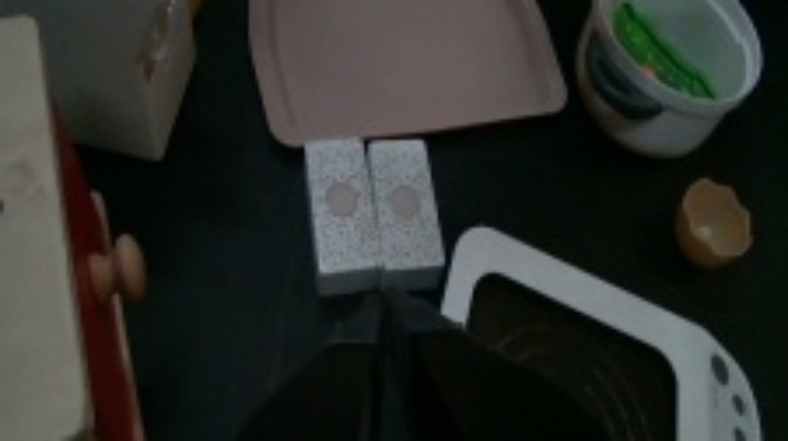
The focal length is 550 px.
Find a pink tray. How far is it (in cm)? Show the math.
Pixel: (379, 40)
Opposite edges: (254, 50), (544, 24)
Size in pixels = √((544 − 254)² + (50 − 24)²) = 291 px
Actual size ≈ 24.6 cm
Distance = focal length × actual size / size in pixels = 550 × 24.6 / 291 = 46.5 cm
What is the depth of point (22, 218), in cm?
21.1
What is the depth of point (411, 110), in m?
0.43
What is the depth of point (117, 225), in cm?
35.3
